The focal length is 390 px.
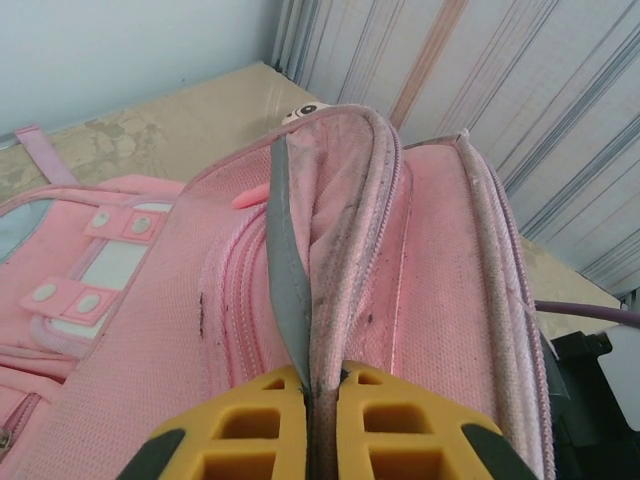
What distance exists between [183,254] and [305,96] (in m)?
0.554

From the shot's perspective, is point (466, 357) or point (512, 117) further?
point (512, 117)

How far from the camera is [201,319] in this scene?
0.167 meters

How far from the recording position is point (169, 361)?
0.535ft

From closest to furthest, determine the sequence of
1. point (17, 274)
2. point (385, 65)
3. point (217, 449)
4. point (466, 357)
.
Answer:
1. point (217, 449)
2. point (466, 357)
3. point (17, 274)
4. point (385, 65)

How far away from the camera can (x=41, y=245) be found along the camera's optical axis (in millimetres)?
281

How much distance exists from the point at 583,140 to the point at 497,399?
604 mm

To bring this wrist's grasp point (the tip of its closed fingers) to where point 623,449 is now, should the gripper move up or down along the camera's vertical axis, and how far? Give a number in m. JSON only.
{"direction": "down", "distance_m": 0.058}

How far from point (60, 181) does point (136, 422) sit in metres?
0.369

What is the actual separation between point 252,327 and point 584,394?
163 mm

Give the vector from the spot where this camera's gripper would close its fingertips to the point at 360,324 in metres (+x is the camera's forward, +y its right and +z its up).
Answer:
(0.008, 0.011, 0.012)

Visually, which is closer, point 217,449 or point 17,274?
point 217,449

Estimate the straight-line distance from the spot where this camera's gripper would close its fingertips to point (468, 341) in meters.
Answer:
0.038

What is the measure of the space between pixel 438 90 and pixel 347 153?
0.555 metres

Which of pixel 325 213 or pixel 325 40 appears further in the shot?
pixel 325 40

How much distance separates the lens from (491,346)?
94 mm

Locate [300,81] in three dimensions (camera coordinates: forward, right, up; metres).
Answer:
(0.767, -0.030, 0.308)

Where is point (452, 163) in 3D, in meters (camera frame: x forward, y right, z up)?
(0.135, 0.047, 0.026)

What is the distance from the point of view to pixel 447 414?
0.066m

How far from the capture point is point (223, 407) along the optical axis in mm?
70

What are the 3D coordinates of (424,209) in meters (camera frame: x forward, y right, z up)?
(0.127, 0.035, 0.009)

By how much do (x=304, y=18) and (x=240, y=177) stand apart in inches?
23.75

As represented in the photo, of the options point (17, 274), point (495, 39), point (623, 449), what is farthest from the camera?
point (495, 39)

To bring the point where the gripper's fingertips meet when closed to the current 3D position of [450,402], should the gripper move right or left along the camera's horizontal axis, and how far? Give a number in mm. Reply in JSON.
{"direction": "right", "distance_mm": 23}

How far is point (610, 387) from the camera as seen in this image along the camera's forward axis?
0.180 metres

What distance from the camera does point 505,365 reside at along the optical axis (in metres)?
0.089

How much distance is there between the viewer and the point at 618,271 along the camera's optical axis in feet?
2.007
